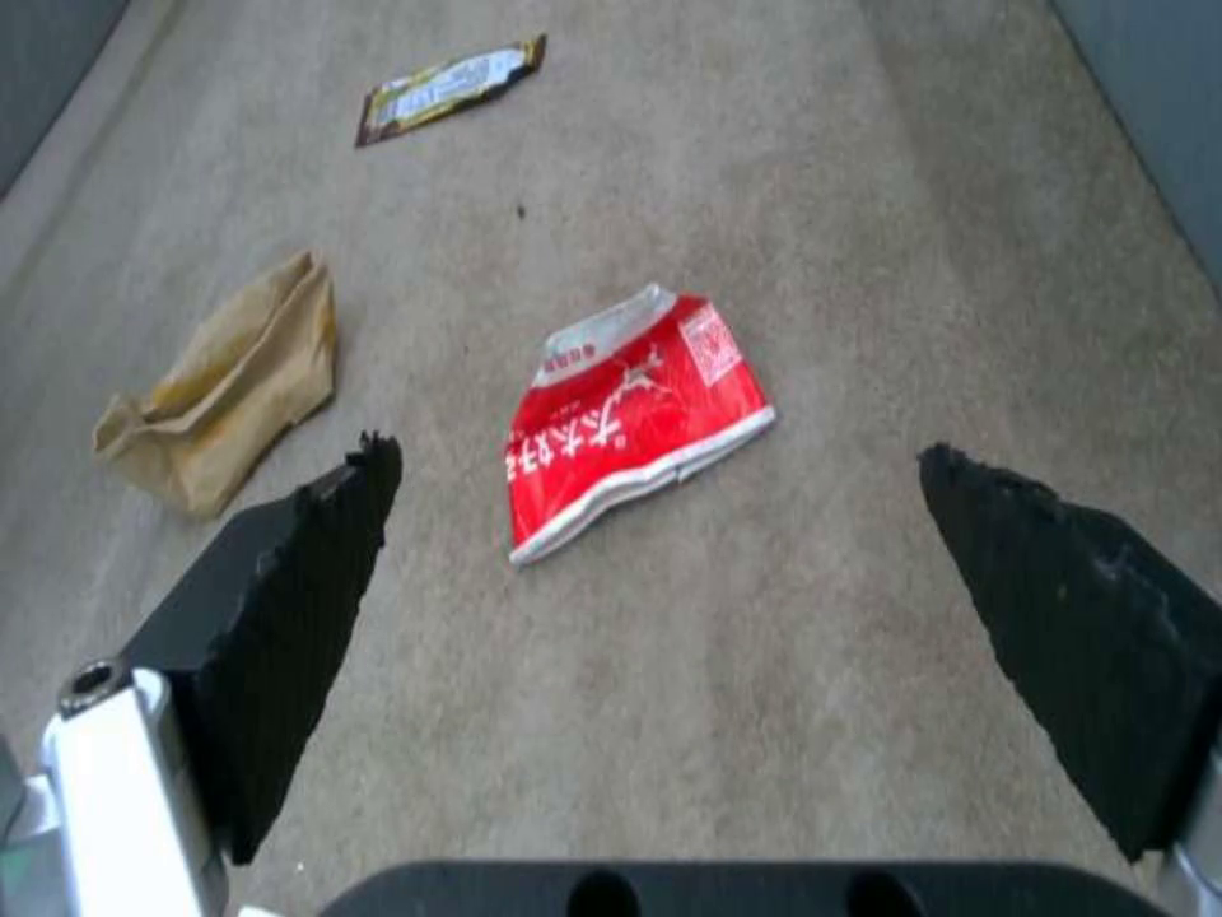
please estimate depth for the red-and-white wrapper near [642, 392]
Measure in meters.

About 0.386 meters.

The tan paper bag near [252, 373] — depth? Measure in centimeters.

About 47.5 centimeters.

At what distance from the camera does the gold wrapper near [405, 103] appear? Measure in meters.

About 0.655 meters.

